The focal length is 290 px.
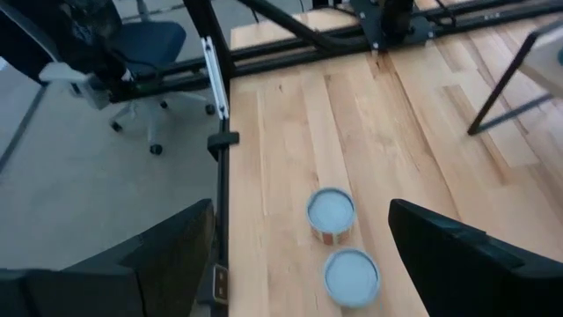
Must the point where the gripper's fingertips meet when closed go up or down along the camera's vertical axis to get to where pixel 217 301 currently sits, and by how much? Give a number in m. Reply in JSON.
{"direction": "down", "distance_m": 0.153}

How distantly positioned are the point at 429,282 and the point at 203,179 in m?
1.51

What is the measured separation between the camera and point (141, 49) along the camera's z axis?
1.48 m

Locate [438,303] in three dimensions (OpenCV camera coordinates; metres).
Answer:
(0.046, 0.041, 0.082)

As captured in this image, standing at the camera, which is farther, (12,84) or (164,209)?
(12,84)

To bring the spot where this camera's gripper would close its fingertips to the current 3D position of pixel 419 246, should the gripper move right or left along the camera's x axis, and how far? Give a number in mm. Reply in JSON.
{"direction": "right", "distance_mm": 34}

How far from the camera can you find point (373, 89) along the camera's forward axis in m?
0.54

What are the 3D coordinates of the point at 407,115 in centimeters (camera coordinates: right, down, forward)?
(22.3, -7.8, 49.4)

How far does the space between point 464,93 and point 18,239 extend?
2094 mm

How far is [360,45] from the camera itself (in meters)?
0.58

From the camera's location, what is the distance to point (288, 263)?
1.302ft

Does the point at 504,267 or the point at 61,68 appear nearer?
the point at 504,267

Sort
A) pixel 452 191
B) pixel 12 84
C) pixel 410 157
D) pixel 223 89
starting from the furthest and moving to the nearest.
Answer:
1. pixel 12 84
2. pixel 223 89
3. pixel 410 157
4. pixel 452 191

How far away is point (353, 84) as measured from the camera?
55.2cm

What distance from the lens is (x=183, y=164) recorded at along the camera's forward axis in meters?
1.61

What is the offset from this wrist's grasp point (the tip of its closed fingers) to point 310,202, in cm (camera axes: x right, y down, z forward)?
(3.1, 3.8, 27.2)

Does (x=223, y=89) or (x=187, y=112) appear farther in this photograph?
(x=187, y=112)

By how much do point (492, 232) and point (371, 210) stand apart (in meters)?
0.15

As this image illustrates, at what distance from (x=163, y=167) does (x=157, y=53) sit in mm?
613

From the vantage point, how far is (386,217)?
1.335 ft

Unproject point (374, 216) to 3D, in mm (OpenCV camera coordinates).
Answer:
(138, 80, 412)

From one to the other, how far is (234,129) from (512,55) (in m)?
0.54

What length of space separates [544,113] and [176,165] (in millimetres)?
1539

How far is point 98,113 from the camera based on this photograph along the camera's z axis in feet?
6.46

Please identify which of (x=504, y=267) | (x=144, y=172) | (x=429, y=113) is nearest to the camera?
(x=504, y=267)

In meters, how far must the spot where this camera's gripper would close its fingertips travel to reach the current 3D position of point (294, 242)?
0.32

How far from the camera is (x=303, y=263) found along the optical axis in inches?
15.48
